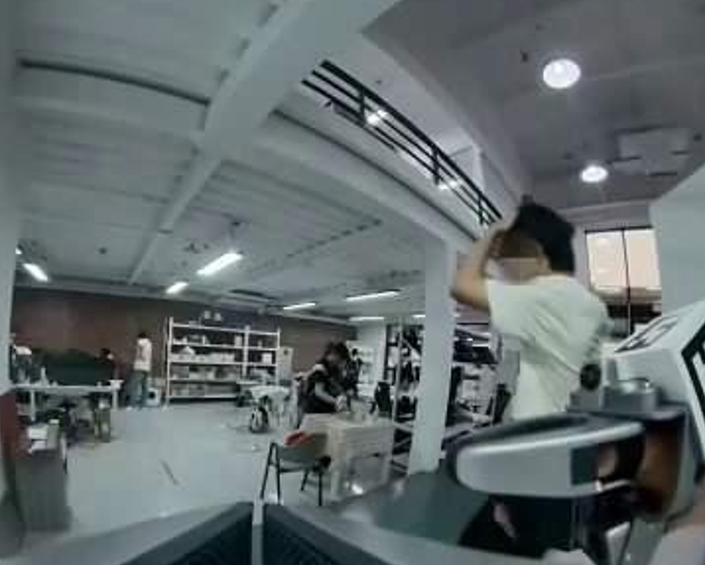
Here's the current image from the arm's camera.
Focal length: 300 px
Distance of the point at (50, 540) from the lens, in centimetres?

Roughly 89.0 centimetres

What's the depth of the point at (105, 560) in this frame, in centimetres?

Roughly 3.4 centimetres

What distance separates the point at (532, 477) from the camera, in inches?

Roughly 4.8 inches

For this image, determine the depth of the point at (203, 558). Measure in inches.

Roughly 2.0 inches

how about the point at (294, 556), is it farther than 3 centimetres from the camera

Yep

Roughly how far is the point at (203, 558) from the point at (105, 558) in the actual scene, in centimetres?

Roughly 2.7 centimetres

